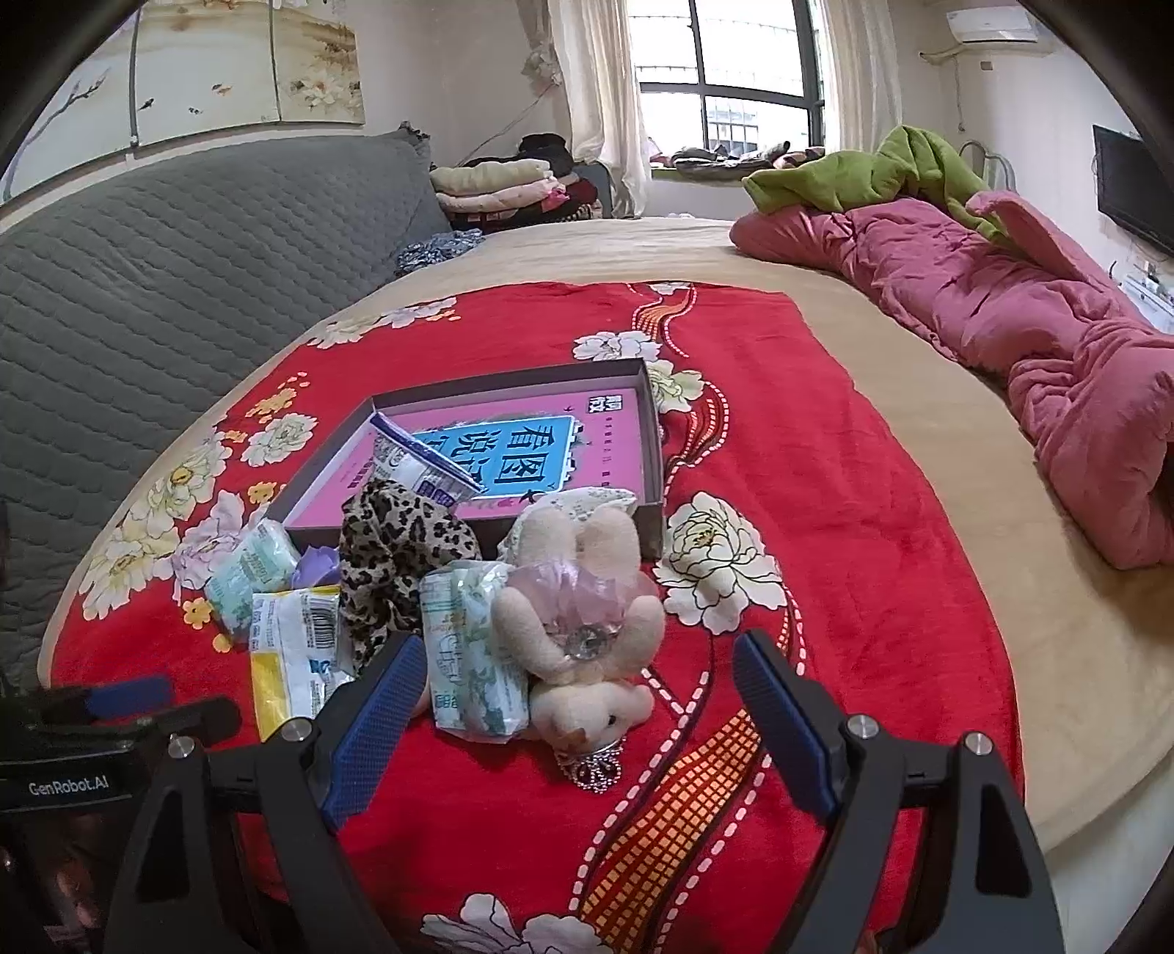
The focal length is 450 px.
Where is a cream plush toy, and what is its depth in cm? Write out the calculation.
Position in the image: (577, 617)
Endpoints: (519, 663), (663, 614)
Size in pixels = √((663 − 519)² + (663 − 614)²) = 152 px
Physical size ≈ 6.0 cm
Depth = focal length × physical size / size in pixels = 450 × 6.0 / 152 = 17.8 cm
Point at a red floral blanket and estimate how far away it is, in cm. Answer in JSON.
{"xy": [475, 849], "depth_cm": 15.2}
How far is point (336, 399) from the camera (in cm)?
50.0
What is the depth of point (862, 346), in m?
0.499
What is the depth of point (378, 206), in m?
1.098
